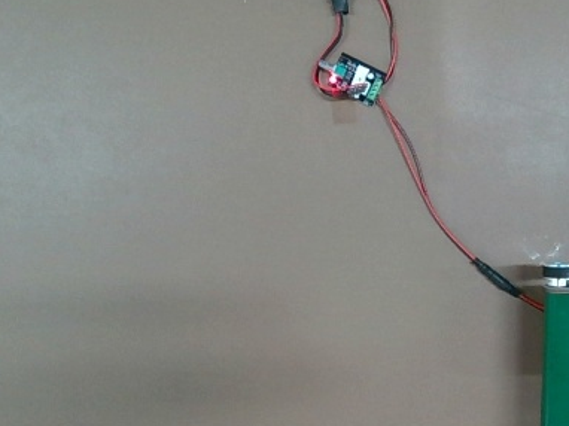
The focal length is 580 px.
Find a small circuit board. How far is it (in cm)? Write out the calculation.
Pixel: (353, 76)
Endpoints: (331, 66), (379, 90)
Apparent size = sqrt((379 - 331)**2 + (90 - 66)**2) = 54 px
True size ~ 5.2 cm
Depth = focal length * true size / apparent size = 580 * 5.2 / 54 = 55.9 cm
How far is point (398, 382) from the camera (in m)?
0.61
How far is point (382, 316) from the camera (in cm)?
60.5
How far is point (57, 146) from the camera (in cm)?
58.2
